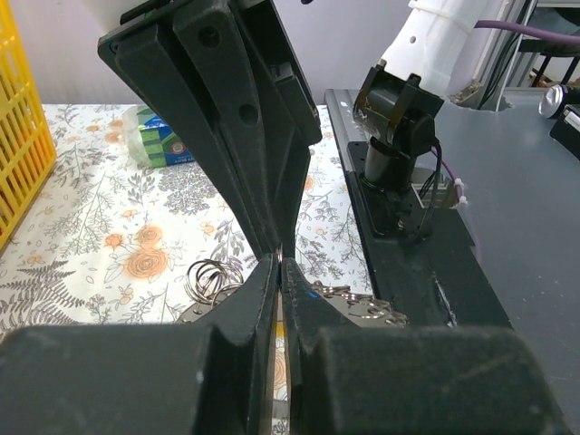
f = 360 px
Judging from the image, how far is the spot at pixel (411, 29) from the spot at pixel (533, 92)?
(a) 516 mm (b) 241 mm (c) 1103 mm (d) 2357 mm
a
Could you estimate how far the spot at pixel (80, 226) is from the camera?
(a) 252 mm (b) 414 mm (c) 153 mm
b
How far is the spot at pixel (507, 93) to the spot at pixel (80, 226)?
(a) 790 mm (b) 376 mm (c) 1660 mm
a
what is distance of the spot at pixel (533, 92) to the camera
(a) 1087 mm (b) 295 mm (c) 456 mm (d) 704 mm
d
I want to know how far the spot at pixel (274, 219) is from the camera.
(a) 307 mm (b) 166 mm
b
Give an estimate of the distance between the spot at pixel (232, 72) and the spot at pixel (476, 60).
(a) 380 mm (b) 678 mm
b
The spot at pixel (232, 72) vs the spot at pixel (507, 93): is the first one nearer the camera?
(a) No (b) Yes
b
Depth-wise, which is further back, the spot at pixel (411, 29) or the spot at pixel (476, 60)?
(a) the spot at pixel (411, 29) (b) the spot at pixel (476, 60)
b
